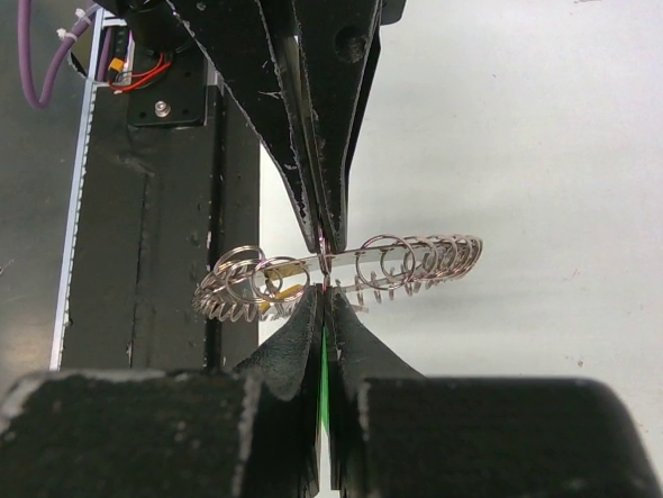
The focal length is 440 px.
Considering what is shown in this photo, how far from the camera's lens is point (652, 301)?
0.344 meters

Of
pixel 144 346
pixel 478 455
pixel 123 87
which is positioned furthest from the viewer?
pixel 123 87

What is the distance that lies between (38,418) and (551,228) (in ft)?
1.273

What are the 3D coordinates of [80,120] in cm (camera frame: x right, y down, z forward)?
(-23.8, -12.1, 41.0)

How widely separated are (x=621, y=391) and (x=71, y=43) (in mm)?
577

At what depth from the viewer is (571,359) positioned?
13.25 inches

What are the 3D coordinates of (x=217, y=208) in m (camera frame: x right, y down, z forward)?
(-0.100, -0.036, 0.386)

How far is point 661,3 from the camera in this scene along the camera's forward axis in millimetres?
408

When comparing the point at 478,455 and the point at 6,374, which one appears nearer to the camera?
the point at 478,455

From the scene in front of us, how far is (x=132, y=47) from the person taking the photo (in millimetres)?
421

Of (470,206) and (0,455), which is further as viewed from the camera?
(470,206)

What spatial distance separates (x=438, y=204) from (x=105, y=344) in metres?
0.299

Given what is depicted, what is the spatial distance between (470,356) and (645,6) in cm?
36.9

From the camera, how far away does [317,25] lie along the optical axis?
0.100 metres

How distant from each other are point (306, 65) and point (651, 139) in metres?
0.392

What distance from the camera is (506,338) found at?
0.343 m

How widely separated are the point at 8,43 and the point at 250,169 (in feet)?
0.955

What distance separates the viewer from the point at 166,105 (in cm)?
40.0

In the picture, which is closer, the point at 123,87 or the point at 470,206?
the point at 470,206

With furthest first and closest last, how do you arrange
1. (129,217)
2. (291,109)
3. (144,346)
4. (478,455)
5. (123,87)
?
(123,87) → (129,217) → (144,346) → (291,109) → (478,455)

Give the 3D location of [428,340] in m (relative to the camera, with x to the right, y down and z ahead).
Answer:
(0.076, 0.071, 0.346)

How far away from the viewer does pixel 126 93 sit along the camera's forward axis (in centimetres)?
41.1

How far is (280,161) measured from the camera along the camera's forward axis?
13.3 centimetres
